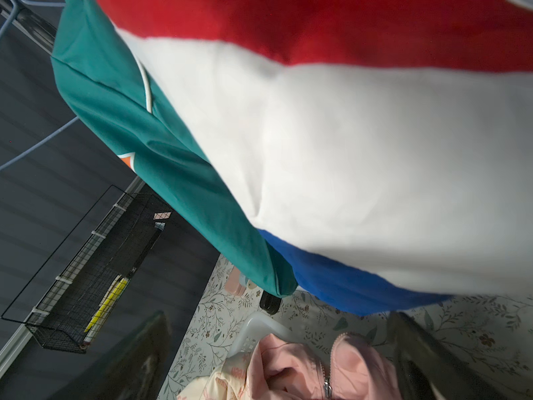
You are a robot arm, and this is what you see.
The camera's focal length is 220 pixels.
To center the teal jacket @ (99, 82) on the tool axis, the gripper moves 15.2 cm left and 8.4 cm up.
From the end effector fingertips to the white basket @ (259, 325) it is 40.2 cm.
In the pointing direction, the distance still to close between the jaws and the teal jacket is 14.1 cm.
